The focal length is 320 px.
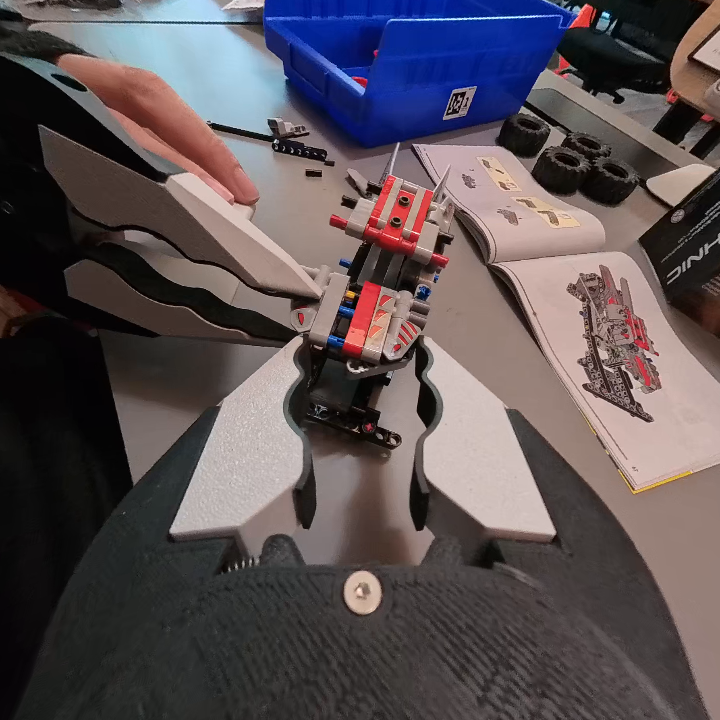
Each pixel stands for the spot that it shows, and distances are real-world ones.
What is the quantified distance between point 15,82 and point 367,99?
288mm

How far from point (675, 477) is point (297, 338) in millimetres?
246

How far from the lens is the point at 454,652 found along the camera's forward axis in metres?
0.04

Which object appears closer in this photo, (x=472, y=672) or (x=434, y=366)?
(x=472, y=672)

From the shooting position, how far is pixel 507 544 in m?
0.06

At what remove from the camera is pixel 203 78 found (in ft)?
1.30

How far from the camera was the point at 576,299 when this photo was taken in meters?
0.26

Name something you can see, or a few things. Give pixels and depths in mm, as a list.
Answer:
- blue bin (411,55): 301 mm
- bench (210,71): 409 mm
- lego model (377,298): 146 mm
- open instruction booklet (562,314): 252 mm

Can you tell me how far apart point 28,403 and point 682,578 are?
0.37m

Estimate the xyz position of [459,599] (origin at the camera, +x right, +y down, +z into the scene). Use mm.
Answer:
(15, 36, 48)

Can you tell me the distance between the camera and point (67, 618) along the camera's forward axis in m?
0.05

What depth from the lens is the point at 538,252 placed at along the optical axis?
291 millimetres

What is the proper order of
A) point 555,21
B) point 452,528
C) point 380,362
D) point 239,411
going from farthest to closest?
point 555,21, point 380,362, point 239,411, point 452,528

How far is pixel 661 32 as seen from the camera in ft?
4.02

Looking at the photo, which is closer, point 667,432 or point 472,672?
point 472,672

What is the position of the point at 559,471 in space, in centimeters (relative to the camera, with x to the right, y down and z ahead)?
(4.5, 2.5, 7.3)

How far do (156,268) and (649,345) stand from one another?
0.34 m

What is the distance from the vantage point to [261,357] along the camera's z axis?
20.7 cm
